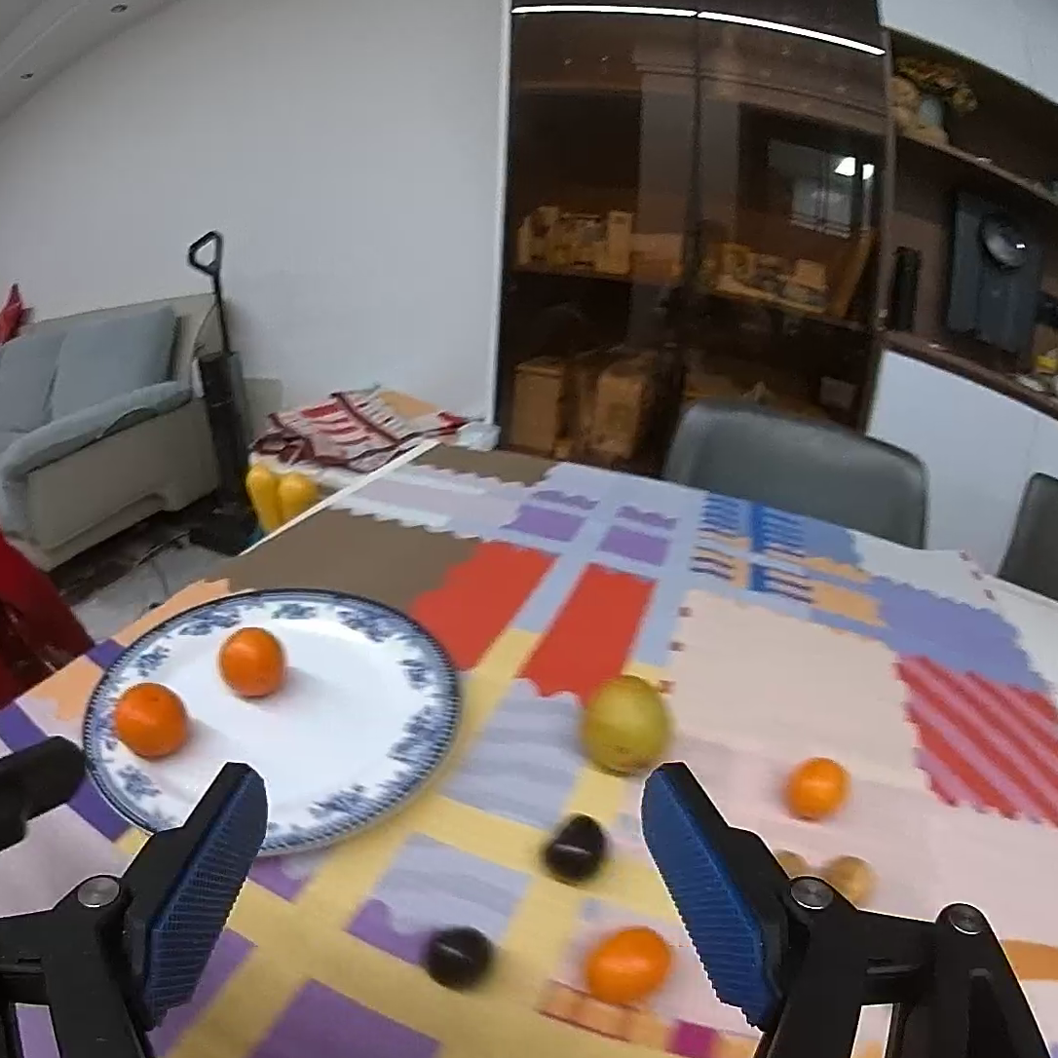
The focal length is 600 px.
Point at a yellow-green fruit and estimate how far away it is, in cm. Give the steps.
Position in the image: (626, 727)
Edge pixels: (606, 769), (646, 682)
Size in the image = sqrt((646 - 606)^2 + (769 - 682)^2) = 96 px
True size ≈ 4.8 cm
Distance = focal length * true size / size in the image = 600 * 4.8 / 96 = 30.0 cm
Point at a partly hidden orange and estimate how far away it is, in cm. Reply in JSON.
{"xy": [626, 964], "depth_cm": 18.3}
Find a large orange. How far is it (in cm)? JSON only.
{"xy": [815, 788], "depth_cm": 25.3}
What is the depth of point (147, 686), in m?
0.287
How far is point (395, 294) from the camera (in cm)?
161.8
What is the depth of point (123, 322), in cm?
187.1
